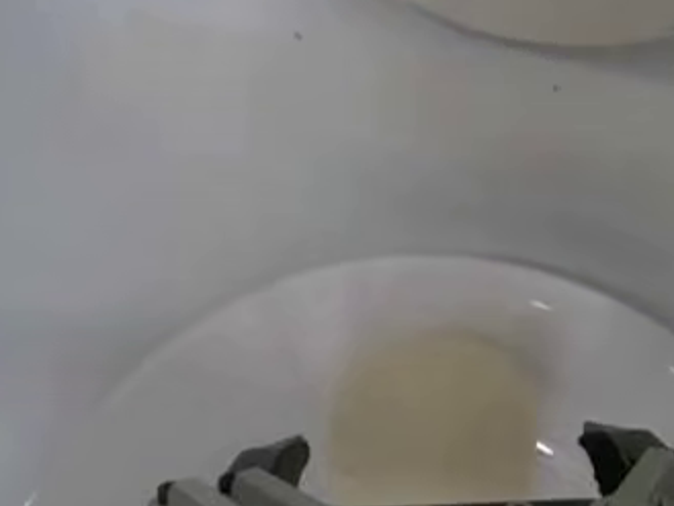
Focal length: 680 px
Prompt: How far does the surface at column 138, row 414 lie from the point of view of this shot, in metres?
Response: It's roughly 0.251 metres from the lens.

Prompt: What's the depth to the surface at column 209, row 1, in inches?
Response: Estimated at 11.4 inches.

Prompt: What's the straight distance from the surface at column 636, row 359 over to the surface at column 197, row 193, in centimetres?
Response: About 18.4 centimetres apart.

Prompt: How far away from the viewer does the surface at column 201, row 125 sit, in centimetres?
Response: Roughly 28.3 centimetres from the viewpoint.

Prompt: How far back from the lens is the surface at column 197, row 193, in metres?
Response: Roughly 0.278 metres from the viewpoint.

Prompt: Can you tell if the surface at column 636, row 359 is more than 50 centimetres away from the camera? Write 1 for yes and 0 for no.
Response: 0

